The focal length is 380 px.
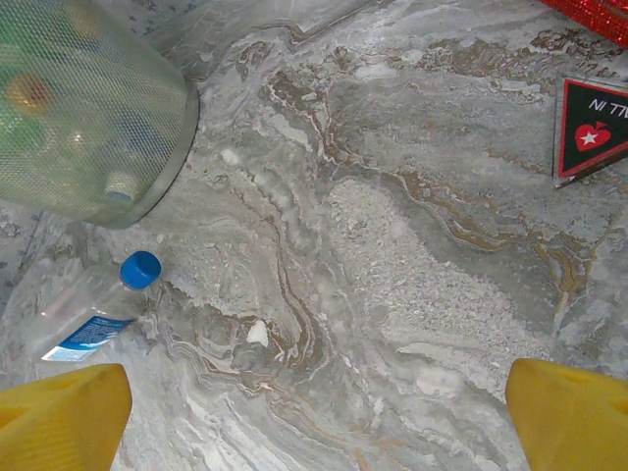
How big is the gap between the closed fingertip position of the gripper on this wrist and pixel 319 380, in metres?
0.16

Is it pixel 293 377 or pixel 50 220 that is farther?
pixel 50 220

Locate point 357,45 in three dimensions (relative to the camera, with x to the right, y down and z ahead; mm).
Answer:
(36, -160, 320)

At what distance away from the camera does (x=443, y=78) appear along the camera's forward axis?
26.1 cm

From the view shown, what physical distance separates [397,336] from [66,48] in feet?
1.13

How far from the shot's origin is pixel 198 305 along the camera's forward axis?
0.33 meters

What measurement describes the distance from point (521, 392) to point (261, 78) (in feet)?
1.21

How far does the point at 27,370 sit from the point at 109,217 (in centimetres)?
23.3

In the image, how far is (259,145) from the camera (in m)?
0.35

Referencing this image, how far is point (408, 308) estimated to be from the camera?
223 millimetres

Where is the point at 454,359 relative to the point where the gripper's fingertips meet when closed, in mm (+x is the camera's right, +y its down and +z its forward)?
(72, 29, 107)

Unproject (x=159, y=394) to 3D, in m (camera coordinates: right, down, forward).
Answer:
(-0.132, 0.134, 0.321)

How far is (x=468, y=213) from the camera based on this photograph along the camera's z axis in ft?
0.72

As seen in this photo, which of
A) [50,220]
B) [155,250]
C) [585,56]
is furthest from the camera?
[50,220]

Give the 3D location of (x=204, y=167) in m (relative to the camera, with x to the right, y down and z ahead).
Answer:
(-0.113, -0.070, 0.392)

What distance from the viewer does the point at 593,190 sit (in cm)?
18.9

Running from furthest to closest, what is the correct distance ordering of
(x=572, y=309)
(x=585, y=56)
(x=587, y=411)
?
(x=585, y=56) → (x=572, y=309) → (x=587, y=411)

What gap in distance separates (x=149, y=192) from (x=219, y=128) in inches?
4.01

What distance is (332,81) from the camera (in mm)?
323

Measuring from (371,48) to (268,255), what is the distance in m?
0.19

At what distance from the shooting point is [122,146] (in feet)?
1.19

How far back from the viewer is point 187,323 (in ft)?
1.08

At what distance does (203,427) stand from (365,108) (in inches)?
10.58

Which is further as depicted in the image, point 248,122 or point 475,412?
point 248,122

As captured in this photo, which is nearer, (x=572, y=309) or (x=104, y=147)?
(x=572, y=309)

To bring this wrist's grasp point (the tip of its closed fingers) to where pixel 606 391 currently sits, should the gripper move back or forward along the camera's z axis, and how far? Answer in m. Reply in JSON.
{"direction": "back", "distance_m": 0.021}

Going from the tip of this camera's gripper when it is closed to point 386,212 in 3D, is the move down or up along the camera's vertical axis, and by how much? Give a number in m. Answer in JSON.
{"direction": "up", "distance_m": 0.051}
